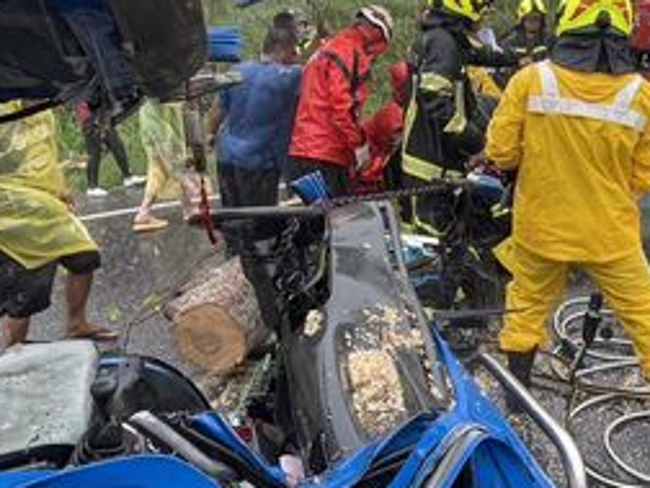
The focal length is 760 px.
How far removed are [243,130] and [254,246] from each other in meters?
1.63

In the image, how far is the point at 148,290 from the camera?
208 inches

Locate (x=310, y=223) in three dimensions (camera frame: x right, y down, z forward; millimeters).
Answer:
(-44, -85, 2828)

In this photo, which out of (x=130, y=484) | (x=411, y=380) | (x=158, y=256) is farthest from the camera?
(x=158, y=256)

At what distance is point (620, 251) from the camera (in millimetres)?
2857

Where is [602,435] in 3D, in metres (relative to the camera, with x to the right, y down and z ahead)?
(1.14, 0.76, 3.17)

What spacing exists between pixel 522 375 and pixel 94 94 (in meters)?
2.19

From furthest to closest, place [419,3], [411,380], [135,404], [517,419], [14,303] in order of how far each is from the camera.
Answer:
[419,3]
[14,303]
[517,419]
[135,404]
[411,380]

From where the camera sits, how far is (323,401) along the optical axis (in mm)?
2066

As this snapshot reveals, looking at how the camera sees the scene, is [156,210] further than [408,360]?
Yes

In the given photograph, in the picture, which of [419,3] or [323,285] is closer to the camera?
[323,285]

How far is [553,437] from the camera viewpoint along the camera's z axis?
5.65ft

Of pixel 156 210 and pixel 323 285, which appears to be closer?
pixel 323 285

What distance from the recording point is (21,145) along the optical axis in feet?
12.5

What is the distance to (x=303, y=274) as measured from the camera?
2.75 meters

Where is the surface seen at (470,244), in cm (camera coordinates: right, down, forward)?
(78, -1, 404)

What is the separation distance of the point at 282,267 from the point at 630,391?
167cm

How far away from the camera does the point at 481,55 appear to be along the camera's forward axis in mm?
4635

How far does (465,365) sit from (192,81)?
42.5 inches

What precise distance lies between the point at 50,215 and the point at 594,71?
2.66m

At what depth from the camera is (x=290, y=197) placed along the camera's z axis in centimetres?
586

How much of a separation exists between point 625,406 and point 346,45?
2324 millimetres

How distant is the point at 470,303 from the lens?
4.18 m
